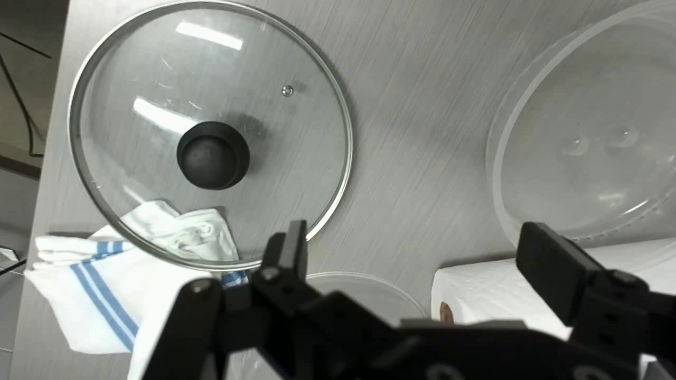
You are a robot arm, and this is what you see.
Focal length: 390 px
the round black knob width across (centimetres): 5.4
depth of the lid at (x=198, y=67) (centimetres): 32.7
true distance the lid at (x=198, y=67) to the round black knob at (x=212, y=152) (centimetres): 8.5
